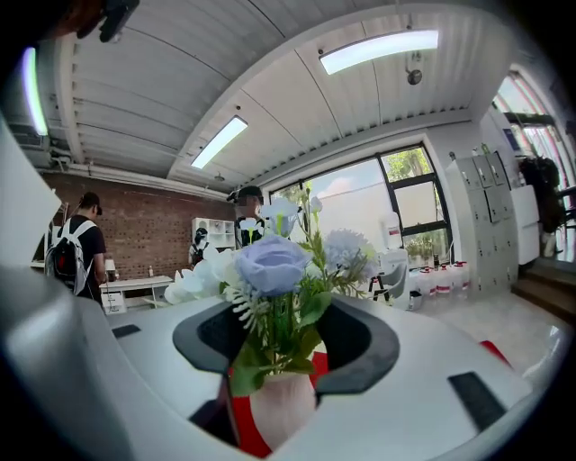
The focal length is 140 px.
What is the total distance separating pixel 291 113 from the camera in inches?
62.84

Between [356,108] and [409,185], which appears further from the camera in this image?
[409,185]

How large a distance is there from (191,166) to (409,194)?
13.758 ft

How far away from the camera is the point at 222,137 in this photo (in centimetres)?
146.9

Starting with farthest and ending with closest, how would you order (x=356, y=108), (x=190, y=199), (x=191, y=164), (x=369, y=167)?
(x=190, y=199)
(x=369, y=167)
(x=191, y=164)
(x=356, y=108)

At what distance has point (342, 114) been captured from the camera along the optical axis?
1.622m

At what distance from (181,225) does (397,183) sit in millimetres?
4389

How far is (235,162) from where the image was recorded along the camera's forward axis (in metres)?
2.568

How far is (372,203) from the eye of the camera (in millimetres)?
2250

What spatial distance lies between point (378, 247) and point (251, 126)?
9.580 feet

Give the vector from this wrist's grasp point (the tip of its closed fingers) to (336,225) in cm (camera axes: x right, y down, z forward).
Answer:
(102.6, -8.1, 253.4)

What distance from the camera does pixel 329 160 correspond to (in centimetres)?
240.0

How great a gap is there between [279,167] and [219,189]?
190.0cm

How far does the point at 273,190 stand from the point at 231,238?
1648 millimetres

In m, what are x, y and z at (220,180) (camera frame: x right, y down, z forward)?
(-1.271, -0.916, 2.469)

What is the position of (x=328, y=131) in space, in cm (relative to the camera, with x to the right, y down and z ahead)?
(72.5, -161.5, 198.7)

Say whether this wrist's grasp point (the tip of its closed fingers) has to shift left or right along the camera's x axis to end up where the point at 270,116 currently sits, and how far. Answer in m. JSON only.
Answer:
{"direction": "left", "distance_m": 0.203}

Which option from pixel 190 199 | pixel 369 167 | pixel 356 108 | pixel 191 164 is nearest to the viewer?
pixel 356 108

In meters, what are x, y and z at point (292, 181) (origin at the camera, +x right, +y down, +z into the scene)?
(0.179, -1.085, 3.149)

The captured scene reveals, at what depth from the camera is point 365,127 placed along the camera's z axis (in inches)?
72.46

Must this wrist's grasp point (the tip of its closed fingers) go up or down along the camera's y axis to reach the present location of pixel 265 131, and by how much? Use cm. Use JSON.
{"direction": "up", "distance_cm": 156.2}

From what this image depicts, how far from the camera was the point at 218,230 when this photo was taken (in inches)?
121.53

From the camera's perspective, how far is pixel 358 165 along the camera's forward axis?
2395 mm

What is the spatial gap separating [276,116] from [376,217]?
91.90 inches

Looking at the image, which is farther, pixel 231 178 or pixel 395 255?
pixel 231 178

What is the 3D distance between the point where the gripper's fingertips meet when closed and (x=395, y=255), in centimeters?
201.4

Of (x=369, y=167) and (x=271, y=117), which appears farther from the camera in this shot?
(x=369, y=167)
